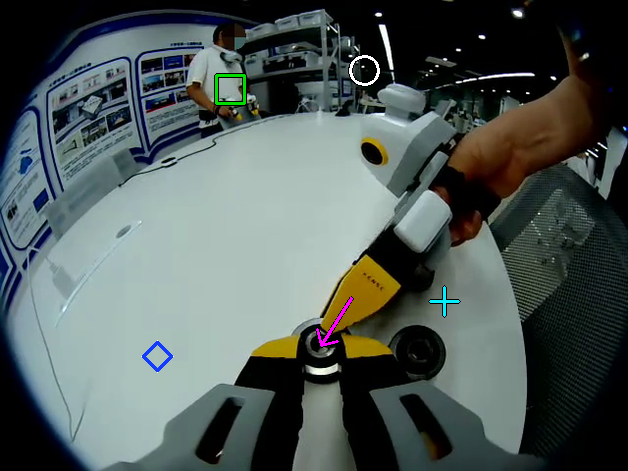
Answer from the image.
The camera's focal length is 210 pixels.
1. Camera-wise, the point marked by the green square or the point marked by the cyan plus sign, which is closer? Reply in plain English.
Weighing the point marked by the green square against the point marked by the cyan plus sign for camera distance, the nearer is the point marked by the cyan plus sign.
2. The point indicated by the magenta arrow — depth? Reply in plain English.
The depth at the point indicated by the magenta arrow is 12.5 cm.
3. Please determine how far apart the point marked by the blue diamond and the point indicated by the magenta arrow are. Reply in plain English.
The point indicated by the magenta arrow lies at a distance from the point marked by the blue diamond of about 14.4 cm.
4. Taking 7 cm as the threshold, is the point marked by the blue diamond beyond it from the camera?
yep
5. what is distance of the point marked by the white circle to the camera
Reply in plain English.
The estimated depth of the point marked by the white circle from the camera is 377.3 cm.
